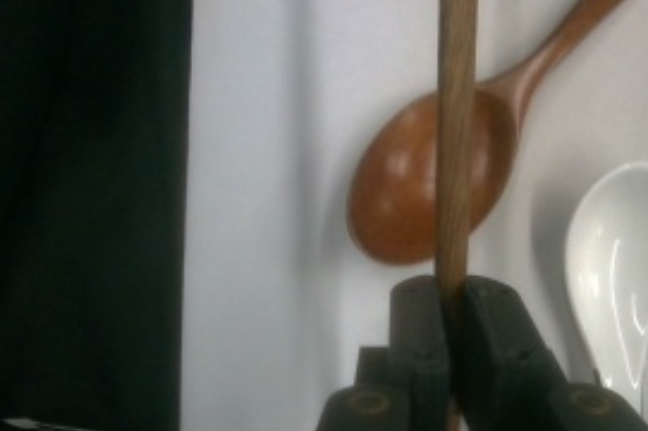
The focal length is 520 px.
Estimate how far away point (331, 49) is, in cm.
16.1
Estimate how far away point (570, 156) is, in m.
0.180
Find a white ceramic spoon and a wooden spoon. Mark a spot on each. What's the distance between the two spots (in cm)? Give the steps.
White ceramic spoon: pixel (625, 235), depth ~ 16.9 cm
Wooden spoon: pixel (390, 202), depth ~ 14.5 cm
Gap across the image ~ 7.6 cm
Depth gap = 16.9 - 14.5 = 2.4 cm
Total distance = sqrt(gap across the image**2 + depth gap**2) = sqrt(7.6**2 + 2.4**2) = 8.0 cm
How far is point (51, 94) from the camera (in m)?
0.174
